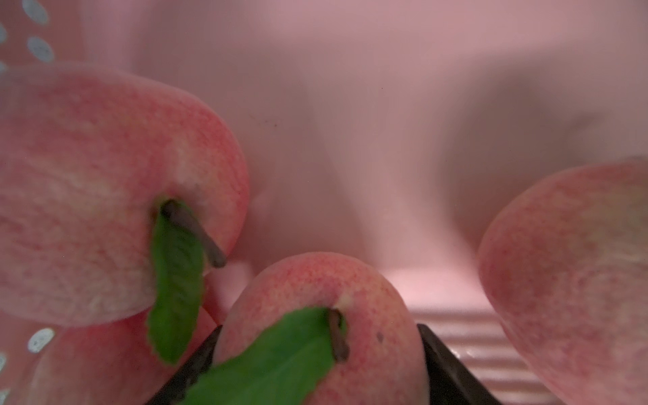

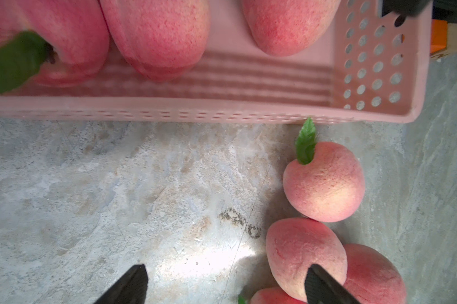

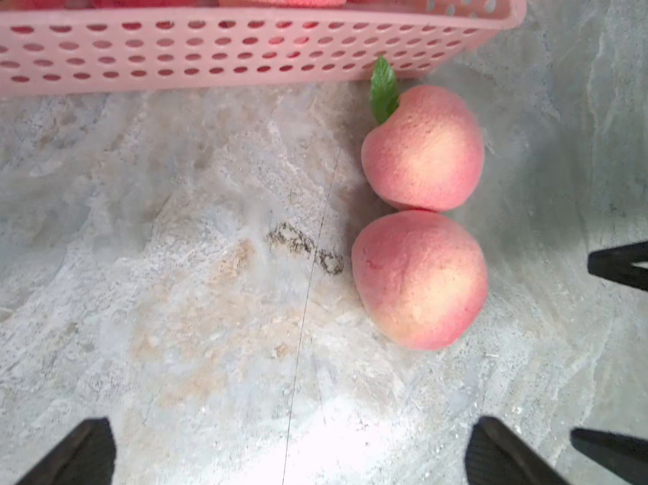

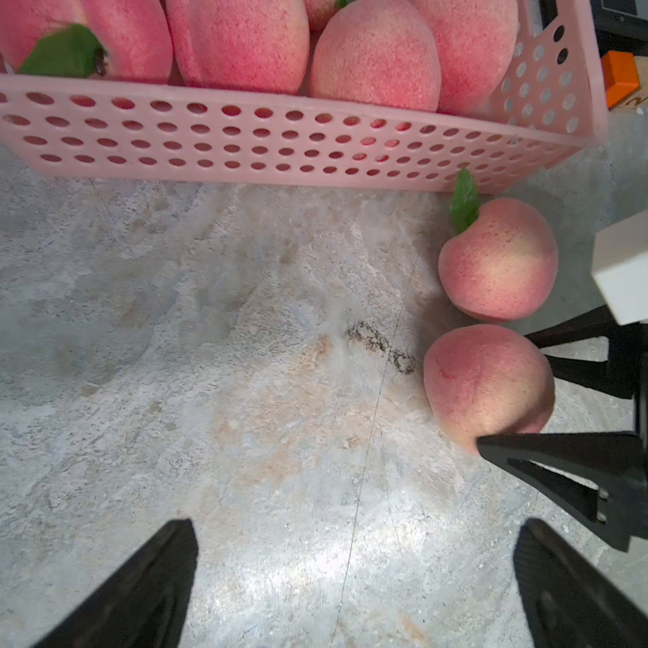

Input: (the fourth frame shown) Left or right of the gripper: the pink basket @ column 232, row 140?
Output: left
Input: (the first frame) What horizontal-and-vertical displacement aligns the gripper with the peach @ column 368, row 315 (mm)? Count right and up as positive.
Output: 15, 28
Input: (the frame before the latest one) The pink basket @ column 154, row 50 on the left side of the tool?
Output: Yes.
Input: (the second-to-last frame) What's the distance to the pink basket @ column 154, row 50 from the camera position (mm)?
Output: 195
